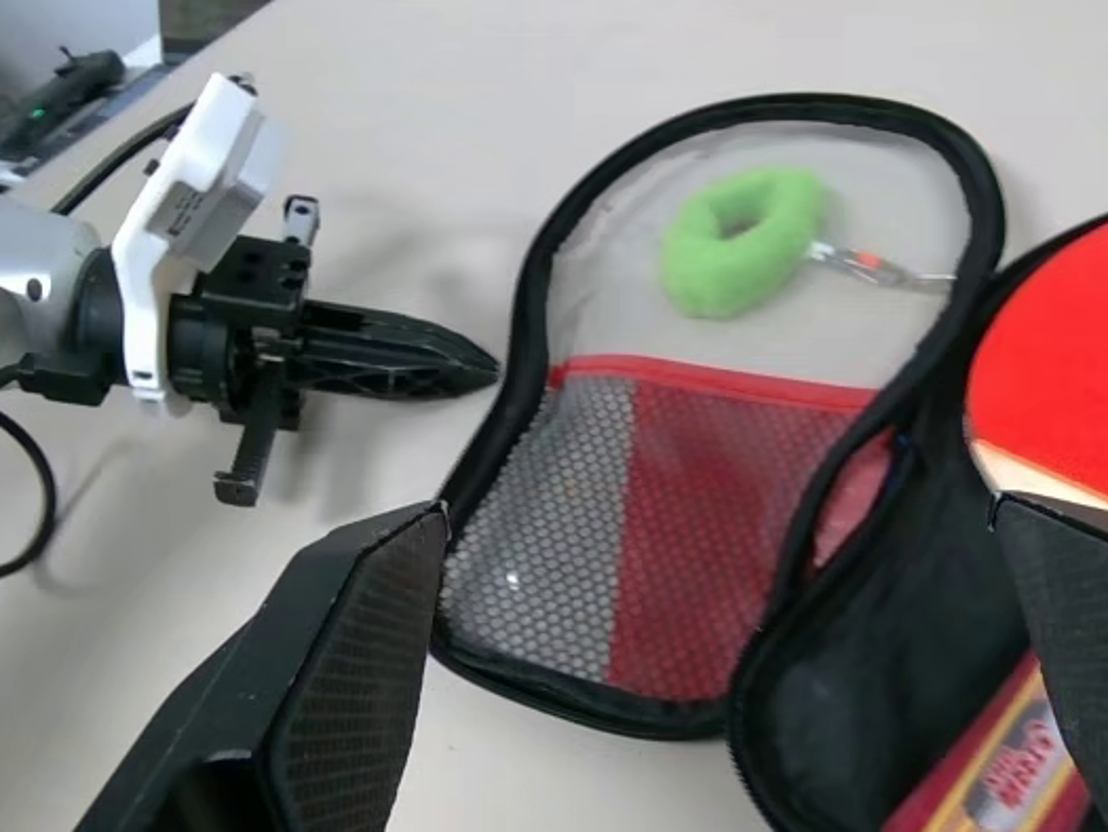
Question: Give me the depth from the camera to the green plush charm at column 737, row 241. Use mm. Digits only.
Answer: 322

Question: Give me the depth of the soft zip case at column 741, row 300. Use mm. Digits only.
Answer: 317

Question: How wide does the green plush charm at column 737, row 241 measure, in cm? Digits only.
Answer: 7

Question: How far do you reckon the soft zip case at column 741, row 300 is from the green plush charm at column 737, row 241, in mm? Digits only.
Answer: 24

